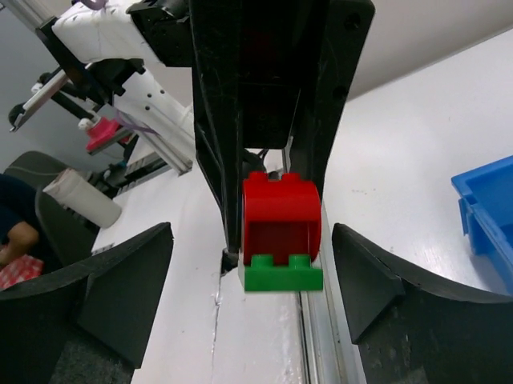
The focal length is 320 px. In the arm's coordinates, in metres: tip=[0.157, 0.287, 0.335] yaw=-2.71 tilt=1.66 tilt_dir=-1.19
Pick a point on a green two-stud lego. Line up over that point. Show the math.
Green two-stud lego: pixel (262, 276)
Spot straight below the gripper: (251, 230)
Error right in the image ≈ 0.009 m
Error up in the image ≈ -0.030 m
Image right, in the arm's axes = (cos(yaw), sin(yaw)) = (cos(-2.71), sin(-2.71)) = (-0.908, -0.418)
Image up, in the arm's axes = (-sin(yaw), cos(yaw)) = (0.418, -0.908)
Move = error right × image right + error up × image up = 0.009 × (-0.908, -0.418) + (-0.030) × (0.418, -0.908) = (-0.021, 0.023) m
Goal = tip + move = (0.157, 0.287) + (-0.021, 0.023) = (0.136, 0.310) m
Distance to move = √((-0.021)² + 0.023²) = 0.031 m
Already lined up (within 0.02 m)? 0.031 ≥ 0.02, so no
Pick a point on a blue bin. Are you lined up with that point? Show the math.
Blue bin: pixel (485, 187)
Spot straight below the gripper: (251, 230)
Error right in the image ≈ 0.165 m
Error up in the image ≈ 0.158 m
Image right, in the arm's axes = (cos(yaw), sin(yaw)) = (cos(-2.71), sin(-2.71)) = (-0.908, -0.418)
Image up, in the arm's axes = (-sin(yaw), cos(yaw)) = (0.418, -0.908)
Move = error right × image right + error up × image up = 0.165 × (-0.908, -0.418) + 0.158 × (0.418, -0.908) = (-0.084, -0.212) m
Goal = tip + move = (0.157, 0.287) + (-0.084, -0.212) = (0.073, 0.075) m
Distance to move = √((-0.084)² + (-0.212)²) = 0.228 m
Lined up (within 0.02 m)? 0.228 ≥ 0.02, so no
